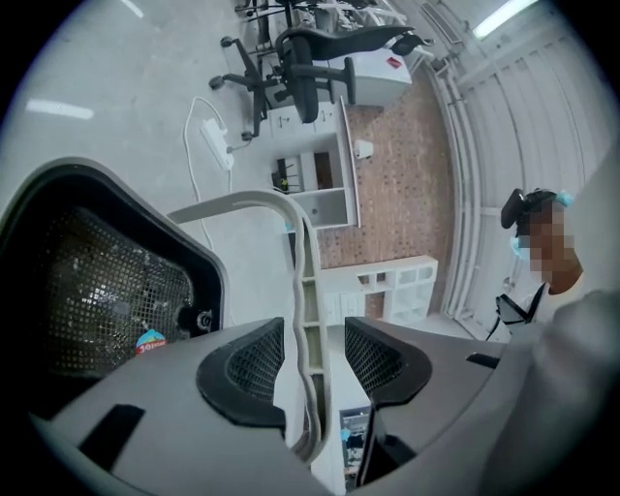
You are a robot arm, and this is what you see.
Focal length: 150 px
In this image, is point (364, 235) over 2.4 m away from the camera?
no
